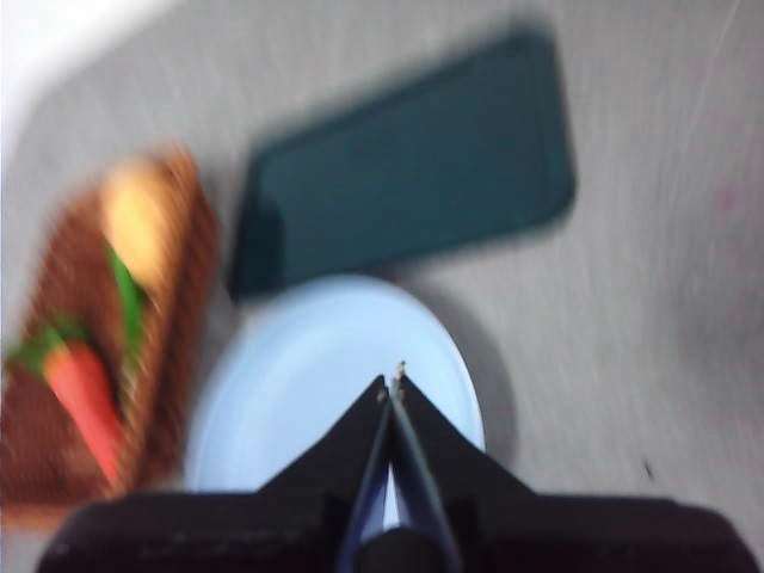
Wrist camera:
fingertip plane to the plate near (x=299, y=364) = 22.1 cm.
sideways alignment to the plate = Left 6.4 cm.
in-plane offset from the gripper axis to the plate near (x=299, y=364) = Left 6.4 cm / down 11.3 cm.
